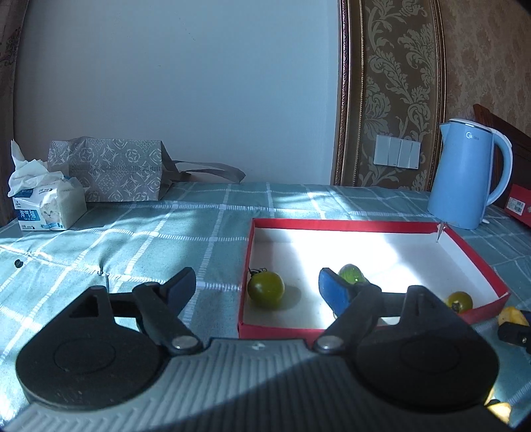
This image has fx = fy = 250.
> If the gripper is at the image centre, which way, left or right, must it move in the image to get away from the tissue pack?
Right
> Suppose scene points in front of the lens get negative z values. Which object's z is the minimum of the two, the green tomato seen at (266, 285) or the blue kettle?
The blue kettle
> If the blue kettle is dragged toward the green tomato seen at (266, 285), which side of the blue kettle trails, left or right?
Right
> If a push sent the tissue pack sliding toward the green tomato seen at (266, 285), which direction would it head from the camera's viewpoint, left or right?
Right
> Turning the photo upside down by flipping it top to bottom, on which side would the blue kettle appear, right or left?
Right
